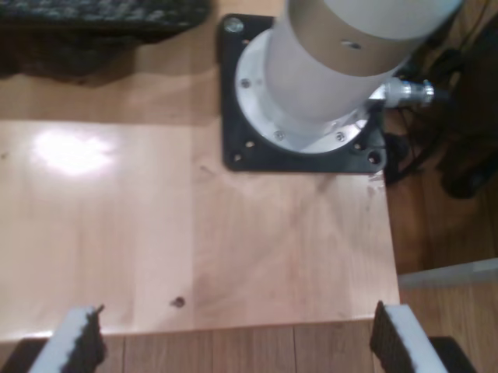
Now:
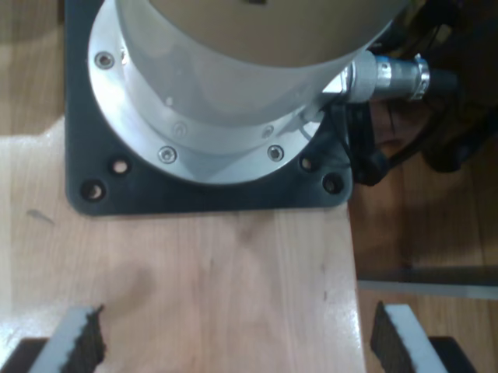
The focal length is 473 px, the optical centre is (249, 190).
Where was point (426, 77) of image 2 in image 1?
[431, 93]
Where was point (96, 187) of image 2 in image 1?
[237, 155]
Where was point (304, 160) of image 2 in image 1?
[356, 144]
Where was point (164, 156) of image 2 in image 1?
[278, 136]
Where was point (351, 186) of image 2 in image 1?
[385, 159]
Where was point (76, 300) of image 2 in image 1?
[227, 217]
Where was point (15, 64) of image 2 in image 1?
[192, 86]
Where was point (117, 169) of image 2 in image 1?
[247, 145]
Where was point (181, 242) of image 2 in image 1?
[283, 190]
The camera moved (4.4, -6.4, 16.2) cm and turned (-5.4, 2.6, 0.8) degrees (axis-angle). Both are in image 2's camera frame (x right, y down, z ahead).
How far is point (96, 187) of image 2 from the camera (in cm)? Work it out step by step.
Match in image 1: (237, 155)
Lens distortion: small
Without the rotation = (237, 155) rotated by (5.4, -2.6, -0.8) degrees = (214, 110)
Shift in x = 214 − 96 = 118 px
Pixels from centre = 214 − 249 = -35 px
Depth = (focal length × move right − pixels from centre × move ahead) / shift = (473 × 4.4 − (-35) × 16.2) / 118 = (2081.2 − (-567)) / 118 = 2648.2 / 118 = 22.4 cm
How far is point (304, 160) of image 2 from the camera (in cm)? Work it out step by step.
Match in image 1: (356, 144)
Lens distortion: small
Without the rotation = (356, 144) rotated by (5.4, -2.6, -0.8) degrees = (334, 98)
Shift in y = 98 − 160 = -62 px
Pixels from centre = 98 − 190 = -92 px
Depth = (focal length × move down − pixels from centre × move ahead) / shift = (473 × (-6.4) − (-92) × 16.2) / (-62) = (-3027.2 − (-1490.4)) / (-62) = -1536.8 / (-62) = 24.8 cm
